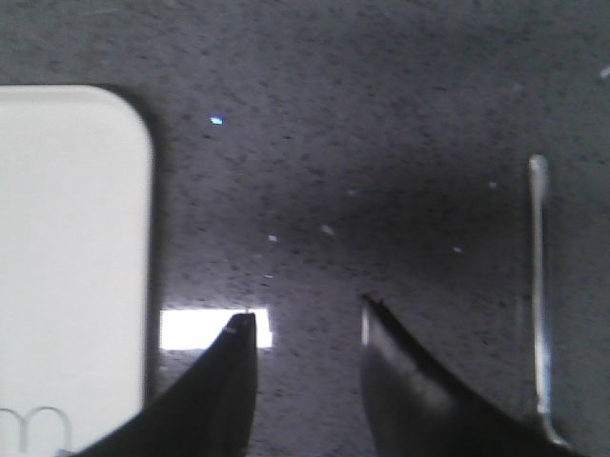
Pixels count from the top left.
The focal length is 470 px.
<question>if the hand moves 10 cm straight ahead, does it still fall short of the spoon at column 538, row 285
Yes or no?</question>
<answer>Yes.</answer>
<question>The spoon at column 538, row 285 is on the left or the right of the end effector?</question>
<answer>Right.</answer>
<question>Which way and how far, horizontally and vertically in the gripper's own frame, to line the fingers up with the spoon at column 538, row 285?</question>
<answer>Right: 11.8 cm, then down: 4.7 cm.</answer>
